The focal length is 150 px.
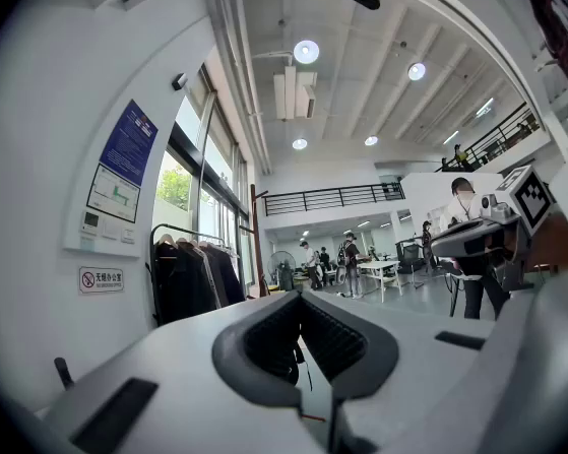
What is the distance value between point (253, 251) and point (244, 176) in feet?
7.99

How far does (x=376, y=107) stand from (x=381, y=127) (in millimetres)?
982

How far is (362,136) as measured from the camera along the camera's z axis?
206.55 inches

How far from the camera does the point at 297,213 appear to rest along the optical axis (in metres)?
5.57

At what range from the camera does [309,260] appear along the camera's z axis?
462.0cm

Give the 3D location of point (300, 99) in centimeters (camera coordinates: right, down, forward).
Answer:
(38.4, -341.1, 330.9)

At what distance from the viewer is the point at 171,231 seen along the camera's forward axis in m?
1.00

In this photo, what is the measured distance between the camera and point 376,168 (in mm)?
5603

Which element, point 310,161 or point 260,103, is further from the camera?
point 310,161

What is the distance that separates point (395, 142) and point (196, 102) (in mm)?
7327

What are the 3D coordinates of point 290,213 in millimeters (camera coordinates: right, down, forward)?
(221, -485, 5578)

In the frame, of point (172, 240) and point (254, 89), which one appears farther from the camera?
point (254, 89)

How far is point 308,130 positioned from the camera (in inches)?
188.06

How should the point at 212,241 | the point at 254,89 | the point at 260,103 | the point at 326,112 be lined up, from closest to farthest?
the point at 212,241 < the point at 254,89 < the point at 260,103 < the point at 326,112

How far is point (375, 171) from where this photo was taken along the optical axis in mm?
5467

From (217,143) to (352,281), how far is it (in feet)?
14.32

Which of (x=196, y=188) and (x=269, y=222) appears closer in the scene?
(x=196, y=188)

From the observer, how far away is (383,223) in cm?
570.8

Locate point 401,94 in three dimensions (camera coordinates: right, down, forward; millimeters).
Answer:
(3561, -4049, 2953)

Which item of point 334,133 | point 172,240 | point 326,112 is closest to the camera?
point 172,240

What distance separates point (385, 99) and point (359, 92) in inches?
38.79

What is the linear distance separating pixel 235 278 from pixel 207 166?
1.75 m

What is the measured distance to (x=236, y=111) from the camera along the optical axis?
9.515 ft
